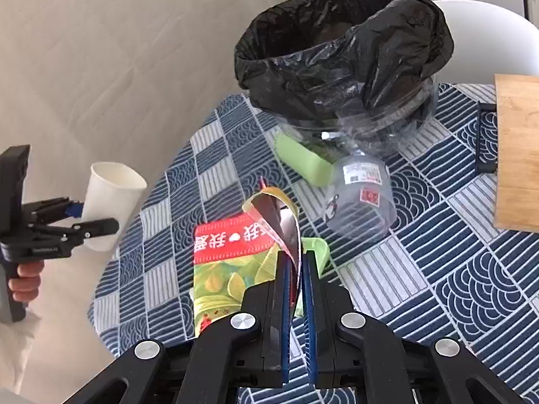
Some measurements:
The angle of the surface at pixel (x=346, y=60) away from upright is 0°.
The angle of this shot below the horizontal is 44°.
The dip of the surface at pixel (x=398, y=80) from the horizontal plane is 85°.
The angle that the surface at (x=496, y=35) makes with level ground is 56°.
